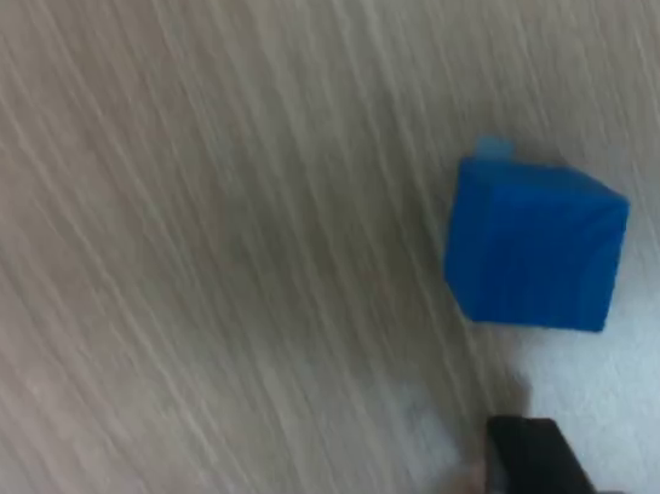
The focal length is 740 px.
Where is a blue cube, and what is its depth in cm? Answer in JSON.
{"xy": [538, 230], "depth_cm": 12.7}
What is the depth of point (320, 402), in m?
0.16
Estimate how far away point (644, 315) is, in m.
0.16
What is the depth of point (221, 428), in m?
0.16
